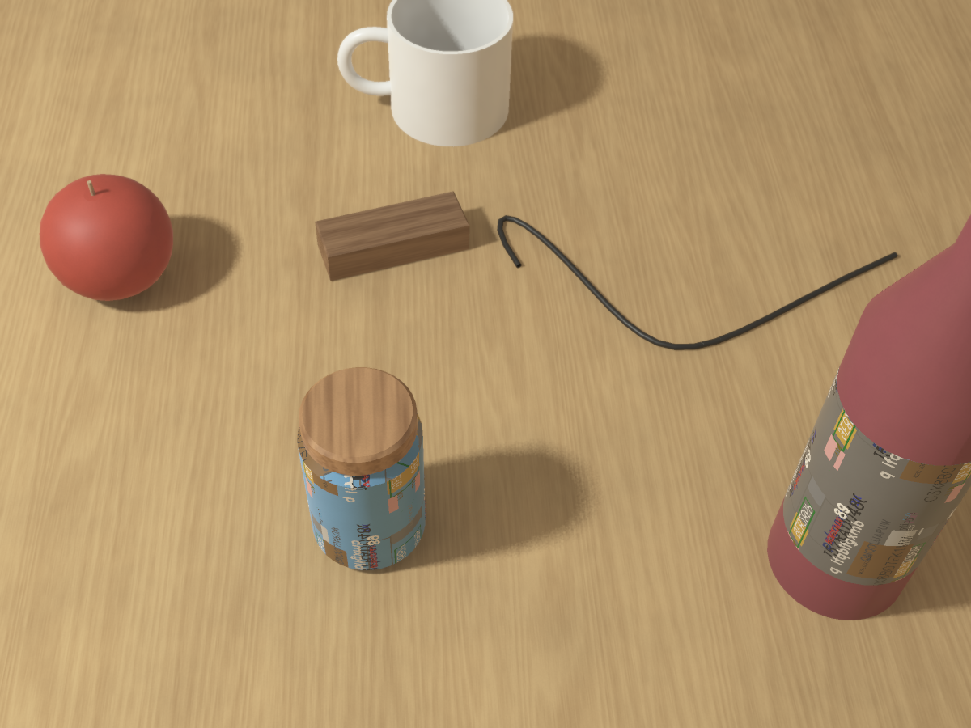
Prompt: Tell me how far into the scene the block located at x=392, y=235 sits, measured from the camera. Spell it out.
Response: Seventy-six centimetres.

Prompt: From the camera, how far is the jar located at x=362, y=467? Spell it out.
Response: Fifty-five centimetres.

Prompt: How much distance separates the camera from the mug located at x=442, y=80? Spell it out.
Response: Eighty centimetres.

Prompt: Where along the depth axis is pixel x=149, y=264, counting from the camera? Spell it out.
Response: Seventy-two centimetres.

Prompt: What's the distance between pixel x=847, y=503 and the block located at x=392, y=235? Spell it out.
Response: Thirty-five centimetres.

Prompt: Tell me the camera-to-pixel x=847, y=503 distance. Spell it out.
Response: Fifty-five centimetres.

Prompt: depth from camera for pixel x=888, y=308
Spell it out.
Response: Forty-nine centimetres.

